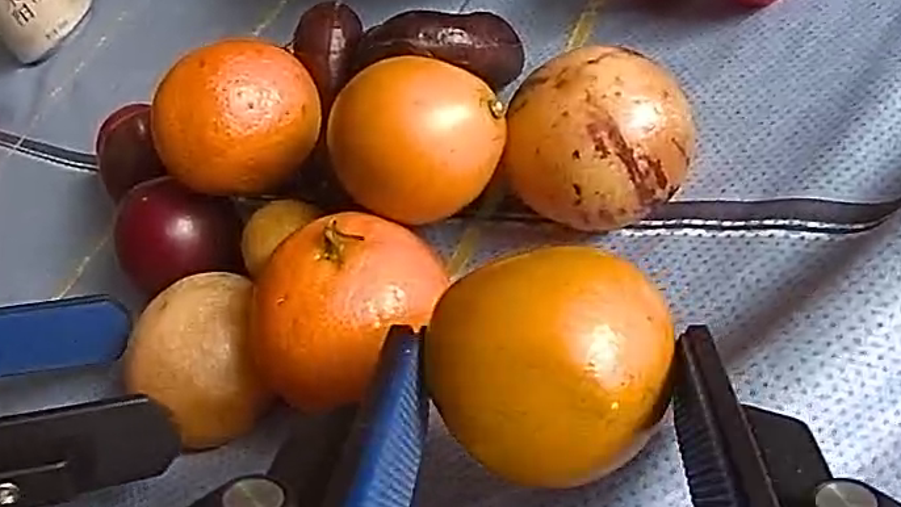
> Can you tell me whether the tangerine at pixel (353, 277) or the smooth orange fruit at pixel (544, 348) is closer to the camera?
The smooth orange fruit.
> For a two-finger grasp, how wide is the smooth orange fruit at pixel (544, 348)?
0.036 m.
